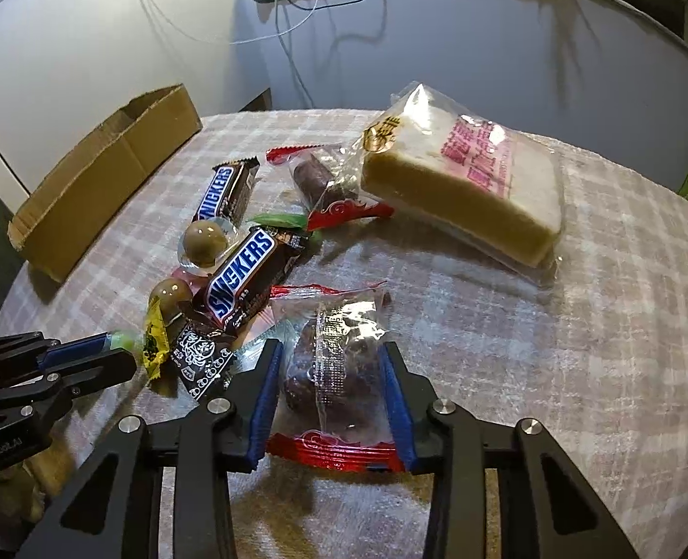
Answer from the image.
[request] Estimate depth: point (207, 309). [inches]
[reply] roughly 5.7 inches
[request] Give me the depth of point (68, 256). [inches]
[reply] roughly 7.6 inches
[request] please estimate depth for point (133, 357)
[inches]
[reply] roughly 5.0 inches
[request] Determine whether point (529, 63) or point (328, 508) is closer to the camera.
[reply] point (328, 508)
[request] In this picture, how far from the camera is point (293, 323)? [inches]
[reply] roughly 4.7 inches
[request] Give me the range from the camera to point (106, 338). [inches]
[reply] roughly 5.1 inches
